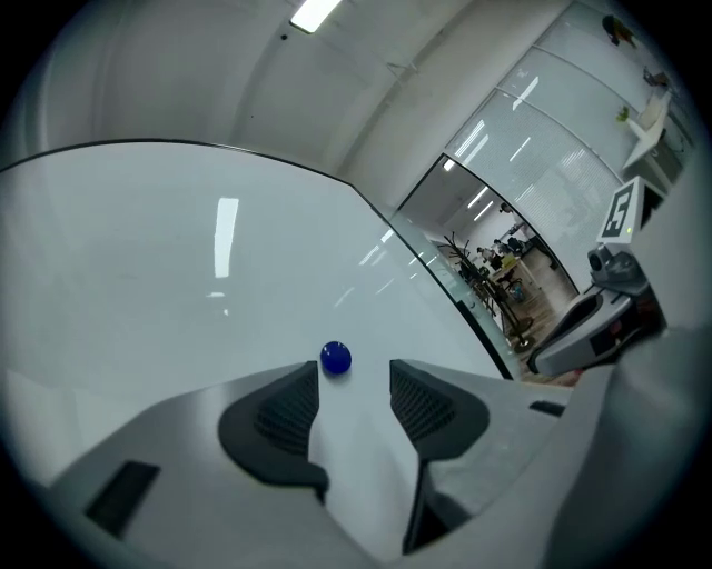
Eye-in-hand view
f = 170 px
1. Find the depth of the magnet at <335, 357>. Answer in mm.
137 millimetres
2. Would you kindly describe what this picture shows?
A wide-angle view from a gripper shows its two open jaws facing a small round object on a glossy white surface, with another gripper and an office-like room off to the right.
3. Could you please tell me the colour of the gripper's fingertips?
The gripper's fingertips are black.
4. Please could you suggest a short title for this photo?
Gripper at a Whiteboard-Like Surface
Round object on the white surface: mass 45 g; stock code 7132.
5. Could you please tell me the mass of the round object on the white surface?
The round object has a mass of 45 g.
6. Camera-to-spot at <279, 230> range in mm?
216 millimetres
7. Need depth of the spot at <362, 389> from the camera. Answer in mm.
141 millimetres
8. Can you see whether the spot at <246, 350> or the spot at <415, 210> is farther from the camera?
The spot at <415, 210>
